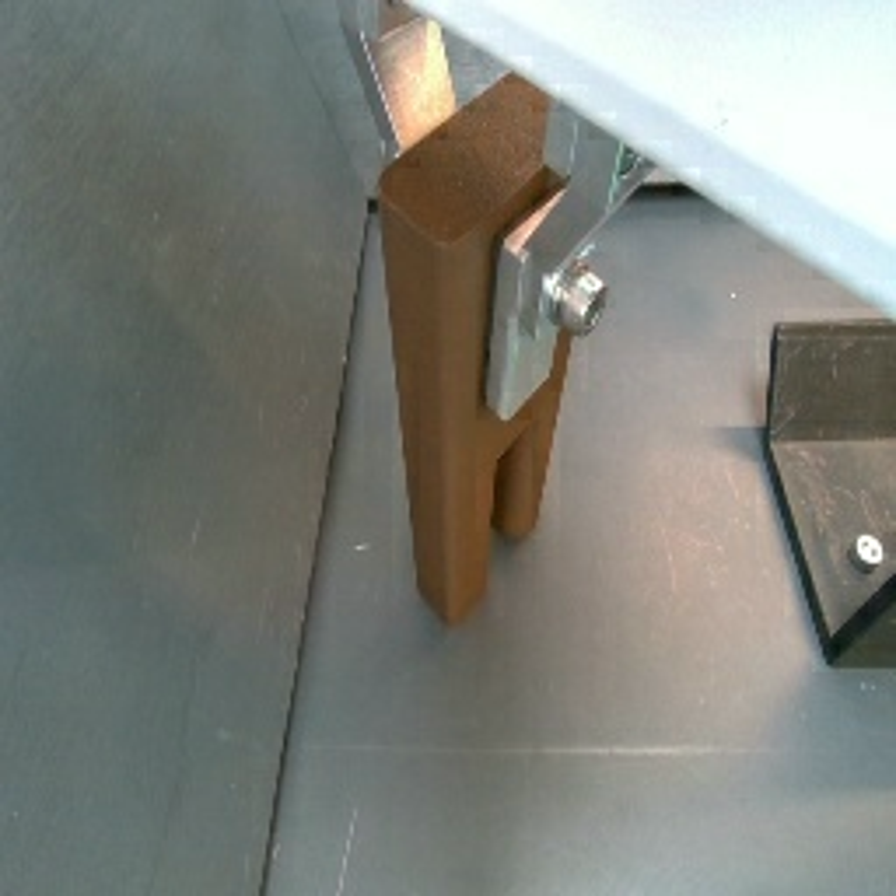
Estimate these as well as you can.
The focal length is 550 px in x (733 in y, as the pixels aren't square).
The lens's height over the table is 21.7 centimetres.
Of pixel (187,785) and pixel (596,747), pixel (596,747) is lower.
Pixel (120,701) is 5.3 centimetres above the table.
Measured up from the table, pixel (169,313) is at 7.2 centimetres.
